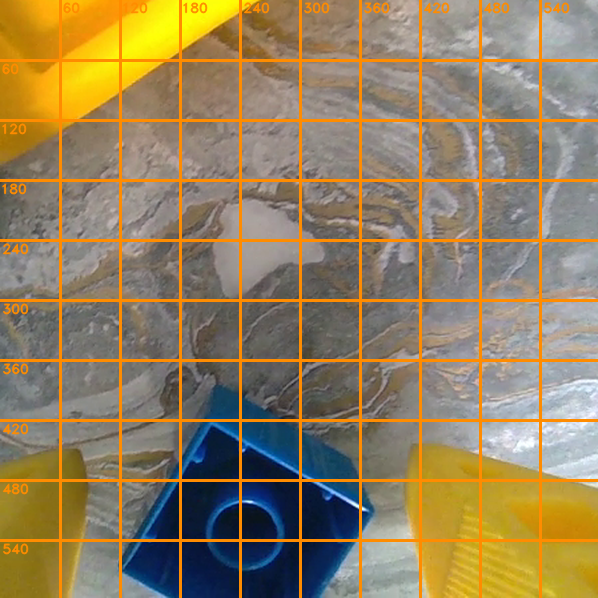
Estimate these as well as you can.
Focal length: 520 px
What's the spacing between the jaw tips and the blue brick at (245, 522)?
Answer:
1 centimetre
